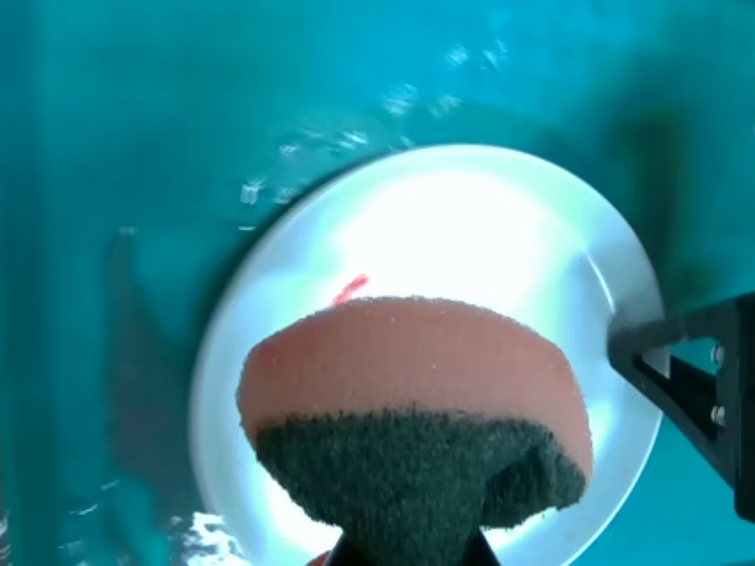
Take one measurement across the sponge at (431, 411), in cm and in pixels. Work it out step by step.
True span ≈ 4.1 cm
Opposite edges: (298, 504), (540, 337)
Span in pixels = √((540 − 298)² + (504 − 337)²) = 294 px
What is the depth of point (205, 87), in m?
0.18
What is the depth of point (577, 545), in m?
0.26
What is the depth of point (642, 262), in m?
0.24
